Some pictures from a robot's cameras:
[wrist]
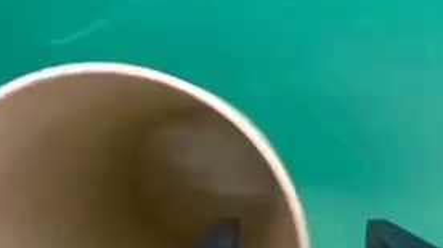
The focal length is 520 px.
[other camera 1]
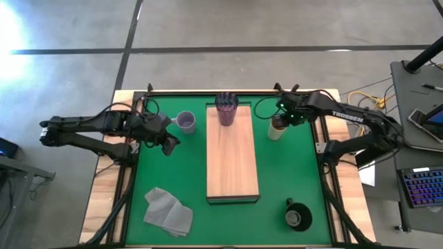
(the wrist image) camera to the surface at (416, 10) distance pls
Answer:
roughly 21.7cm
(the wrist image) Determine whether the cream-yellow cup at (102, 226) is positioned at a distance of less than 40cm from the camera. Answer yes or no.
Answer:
yes
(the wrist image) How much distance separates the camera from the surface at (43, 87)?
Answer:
roughly 10.4cm
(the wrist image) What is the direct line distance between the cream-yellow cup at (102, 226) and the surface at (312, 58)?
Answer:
roughly 11.0cm
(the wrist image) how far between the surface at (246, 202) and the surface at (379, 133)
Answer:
roughly 6.4cm
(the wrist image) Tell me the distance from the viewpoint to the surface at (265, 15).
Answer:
roughly 22.4cm
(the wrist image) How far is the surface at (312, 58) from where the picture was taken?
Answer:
roughly 22.2cm
